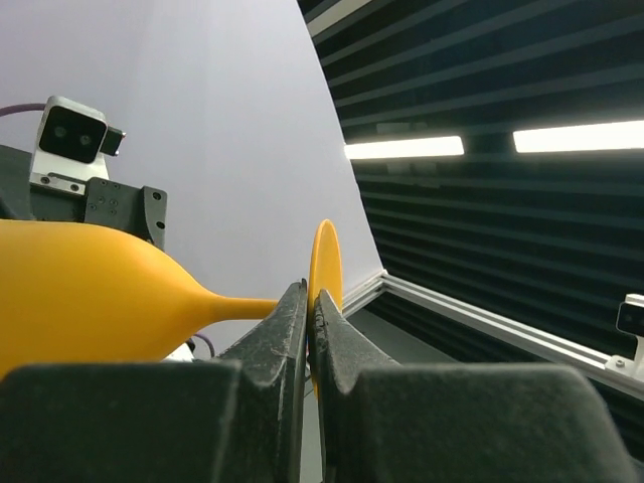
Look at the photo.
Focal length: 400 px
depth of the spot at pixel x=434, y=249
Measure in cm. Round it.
335 centimeters
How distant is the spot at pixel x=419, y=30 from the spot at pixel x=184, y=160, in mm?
2025 millimeters
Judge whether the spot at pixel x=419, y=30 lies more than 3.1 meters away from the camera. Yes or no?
no
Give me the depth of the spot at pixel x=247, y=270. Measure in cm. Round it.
84 centimeters
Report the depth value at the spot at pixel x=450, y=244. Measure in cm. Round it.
313 centimeters
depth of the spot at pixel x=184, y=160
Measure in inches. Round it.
30 inches
